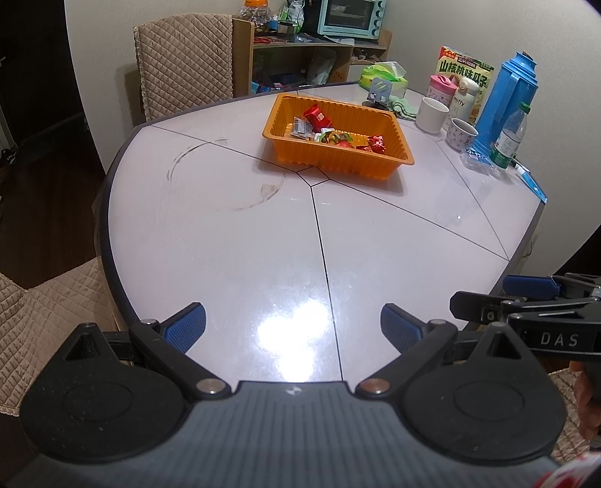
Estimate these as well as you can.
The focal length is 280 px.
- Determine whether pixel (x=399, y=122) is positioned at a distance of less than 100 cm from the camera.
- Yep
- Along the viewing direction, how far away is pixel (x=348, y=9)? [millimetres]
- Roughly 1115 mm
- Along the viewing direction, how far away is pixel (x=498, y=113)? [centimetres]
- Roughly 55.6 cm
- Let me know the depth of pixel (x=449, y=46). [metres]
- Roughly 1.031 m
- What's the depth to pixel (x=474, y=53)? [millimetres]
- Roughly 945 mm
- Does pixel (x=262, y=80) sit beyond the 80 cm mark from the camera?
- Yep
